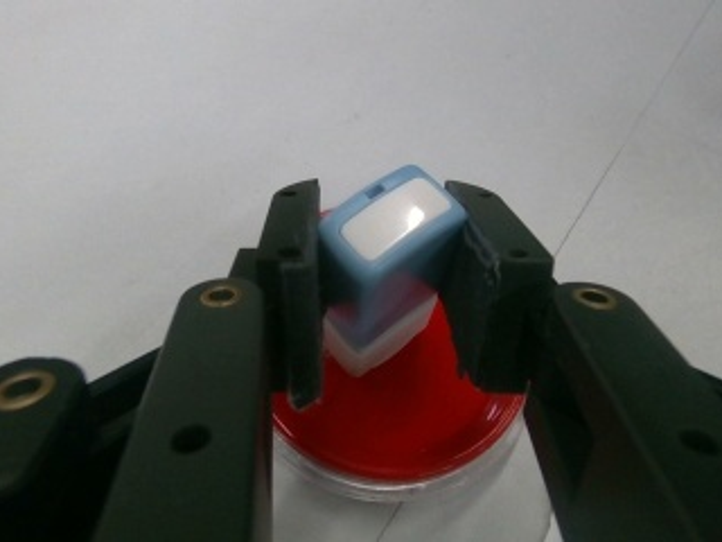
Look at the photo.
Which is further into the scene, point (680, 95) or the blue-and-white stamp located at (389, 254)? point (680, 95)
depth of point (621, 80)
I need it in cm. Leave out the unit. 22
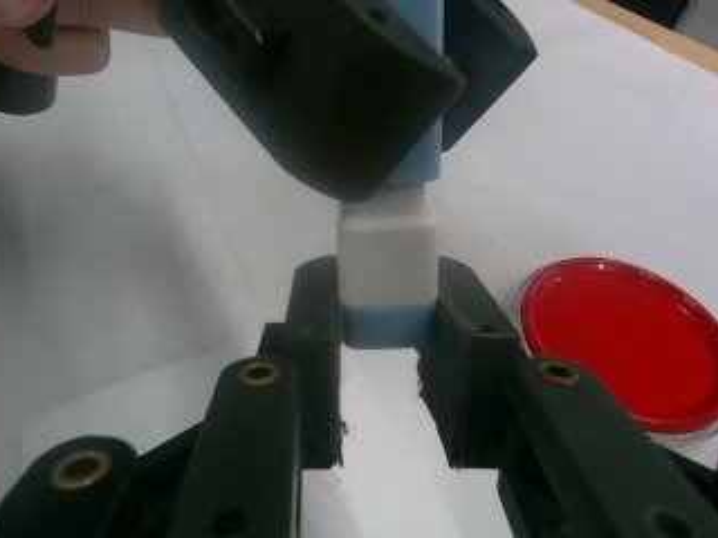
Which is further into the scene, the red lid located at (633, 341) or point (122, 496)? red lid located at (633, 341)
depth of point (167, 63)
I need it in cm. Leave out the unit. 32
